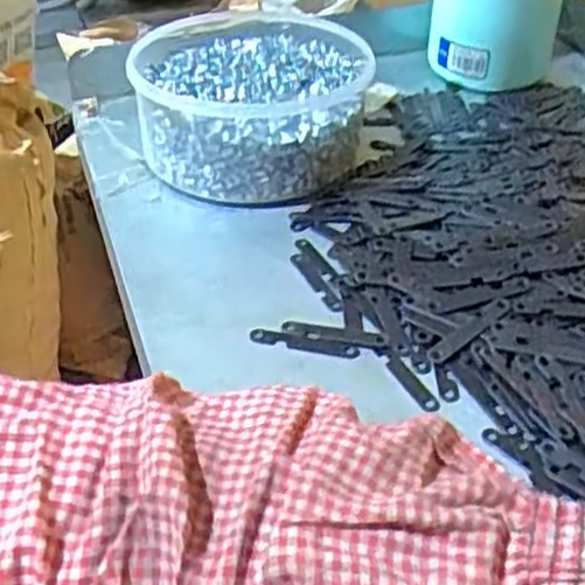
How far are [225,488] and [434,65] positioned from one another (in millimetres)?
469

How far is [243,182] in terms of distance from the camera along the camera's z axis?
50.8cm

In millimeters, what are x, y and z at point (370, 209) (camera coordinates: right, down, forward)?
(45, -48, 503)

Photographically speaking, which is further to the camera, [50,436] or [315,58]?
[315,58]

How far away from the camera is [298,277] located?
45.6 centimetres

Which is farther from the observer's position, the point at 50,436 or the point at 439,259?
the point at 439,259

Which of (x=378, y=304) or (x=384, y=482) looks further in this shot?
(x=378, y=304)

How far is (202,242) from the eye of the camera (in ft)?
1.607

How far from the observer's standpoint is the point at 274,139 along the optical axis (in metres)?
0.497

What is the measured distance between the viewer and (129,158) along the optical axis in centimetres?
55.8

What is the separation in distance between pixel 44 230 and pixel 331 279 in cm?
92.8

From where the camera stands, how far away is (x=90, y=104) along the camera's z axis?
2.007 feet

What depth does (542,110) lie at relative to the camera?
2.002 ft

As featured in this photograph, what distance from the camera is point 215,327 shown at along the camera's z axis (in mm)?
423

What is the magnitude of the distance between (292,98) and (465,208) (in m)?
0.123

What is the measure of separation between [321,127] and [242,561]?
0.310 metres

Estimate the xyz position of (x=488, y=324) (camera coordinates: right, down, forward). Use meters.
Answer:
(0.092, 0.014, 0.417)

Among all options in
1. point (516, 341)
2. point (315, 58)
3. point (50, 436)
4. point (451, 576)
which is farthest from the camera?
point (315, 58)

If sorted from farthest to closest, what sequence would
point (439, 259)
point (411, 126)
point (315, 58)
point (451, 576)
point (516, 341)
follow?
point (411, 126), point (315, 58), point (439, 259), point (516, 341), point (451, 576)

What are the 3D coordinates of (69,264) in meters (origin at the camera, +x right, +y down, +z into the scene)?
(-0.408, -0.051, 1.581)

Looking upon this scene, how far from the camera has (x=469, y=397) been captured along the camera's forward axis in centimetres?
39.1

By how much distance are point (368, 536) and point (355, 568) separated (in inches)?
0.44

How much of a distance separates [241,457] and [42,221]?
1087 mm
